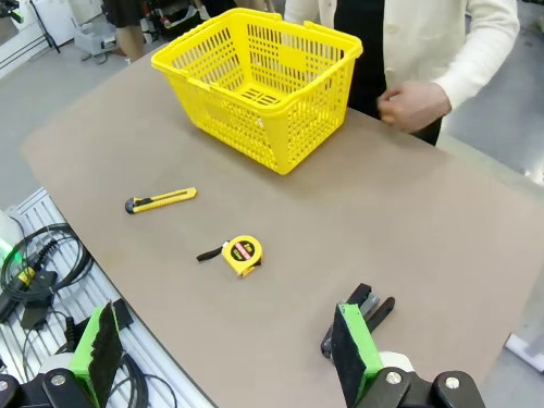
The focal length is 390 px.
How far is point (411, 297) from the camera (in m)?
0.513
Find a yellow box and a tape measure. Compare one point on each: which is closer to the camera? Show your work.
Yellow box: at (258, 79), depth ≈ 91.6 cm
Tape measure: at (240, 251), depth ≈ 61.7 cm
Compare the depths: 61.7 < 91.6
Answer: tape measure
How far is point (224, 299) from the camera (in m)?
0.588
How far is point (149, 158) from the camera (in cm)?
85.1
